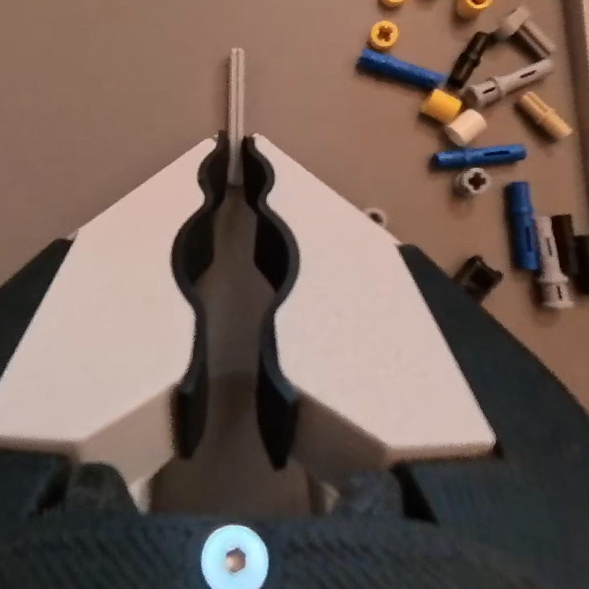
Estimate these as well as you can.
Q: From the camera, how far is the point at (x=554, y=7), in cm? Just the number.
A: 15.1
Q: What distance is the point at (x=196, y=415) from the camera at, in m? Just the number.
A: 0.078
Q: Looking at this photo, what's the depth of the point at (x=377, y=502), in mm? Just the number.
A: 64
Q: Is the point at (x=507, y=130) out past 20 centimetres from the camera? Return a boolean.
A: False
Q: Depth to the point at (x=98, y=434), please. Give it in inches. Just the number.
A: 2.6
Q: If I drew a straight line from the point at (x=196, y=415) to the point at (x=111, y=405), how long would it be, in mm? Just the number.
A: 13
